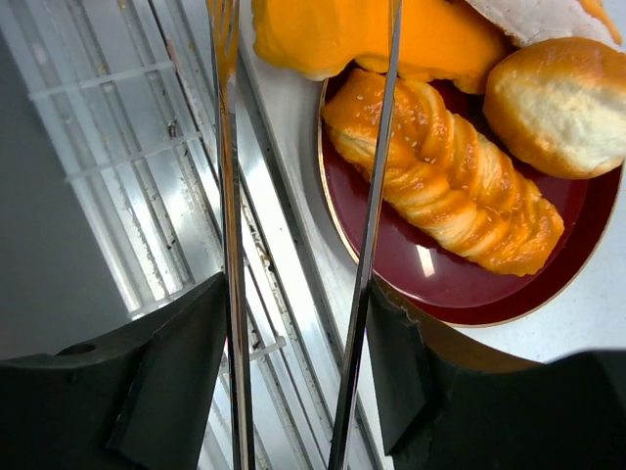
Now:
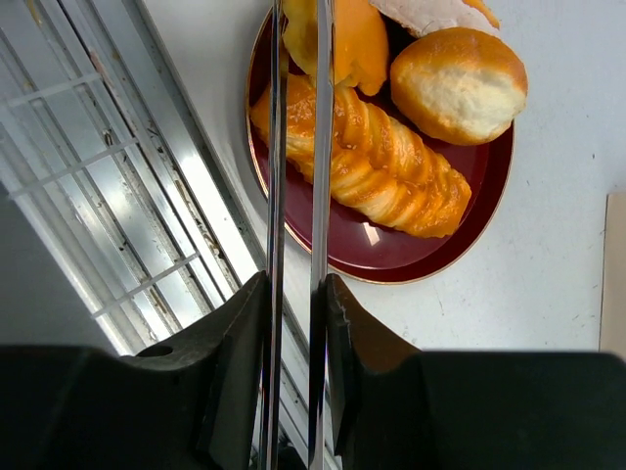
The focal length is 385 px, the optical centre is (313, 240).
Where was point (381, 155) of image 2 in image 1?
[463, 173]
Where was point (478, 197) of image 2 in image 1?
[570, 239]
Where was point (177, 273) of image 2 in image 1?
hidden
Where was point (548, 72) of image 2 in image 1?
out of view
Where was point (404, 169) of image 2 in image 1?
[487, 193]
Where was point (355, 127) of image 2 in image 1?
[437, 139]
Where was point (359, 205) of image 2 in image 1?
[430, 226]
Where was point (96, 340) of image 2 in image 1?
hidden
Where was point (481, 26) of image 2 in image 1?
[602, 40]
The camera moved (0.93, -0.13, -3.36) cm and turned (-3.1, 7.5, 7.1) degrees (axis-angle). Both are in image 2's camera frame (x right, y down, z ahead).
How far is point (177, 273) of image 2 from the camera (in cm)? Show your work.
In image 1: hidden, so can't triangulate
Estimated depth ≈ 31.0 cm
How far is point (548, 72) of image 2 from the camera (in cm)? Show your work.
In image 1: out of view, so can't triangulate
Estimated depth ≈ 47.0 cm
